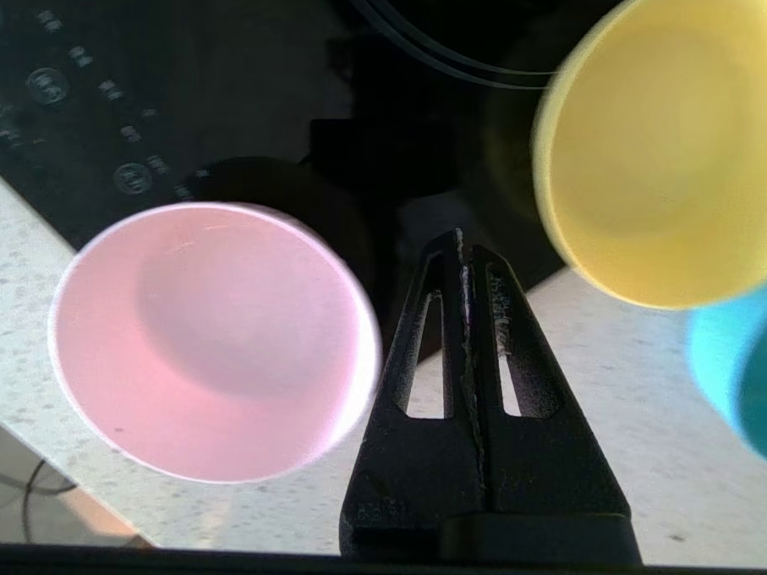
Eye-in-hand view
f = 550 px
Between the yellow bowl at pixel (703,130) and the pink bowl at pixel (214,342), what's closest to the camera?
The yellow bowl is the nearer one.
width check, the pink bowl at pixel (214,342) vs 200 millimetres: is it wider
No.
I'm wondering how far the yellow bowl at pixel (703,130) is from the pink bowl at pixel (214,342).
Best guess: 0.237 metres.
